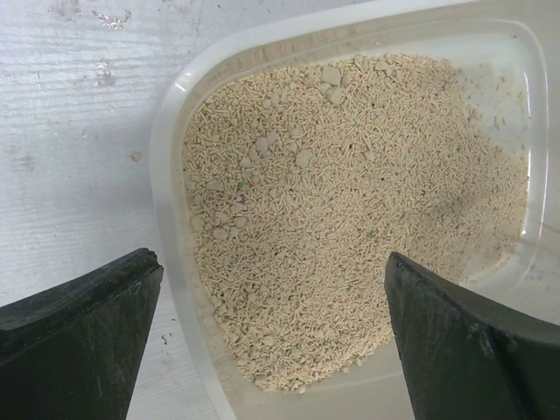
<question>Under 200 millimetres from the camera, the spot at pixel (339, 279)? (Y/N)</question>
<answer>N</answer>
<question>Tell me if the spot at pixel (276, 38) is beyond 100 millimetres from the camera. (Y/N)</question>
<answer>Y</answer>
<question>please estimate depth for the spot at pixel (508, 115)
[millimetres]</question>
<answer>~332 millimetres</answer>
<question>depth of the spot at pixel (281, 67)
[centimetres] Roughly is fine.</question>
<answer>~24 centimetres</answer>
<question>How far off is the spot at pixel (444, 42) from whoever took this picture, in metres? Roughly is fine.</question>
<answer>~0.29 metres</answer>
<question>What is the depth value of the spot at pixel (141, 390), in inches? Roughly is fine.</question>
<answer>~11 inches</answer>
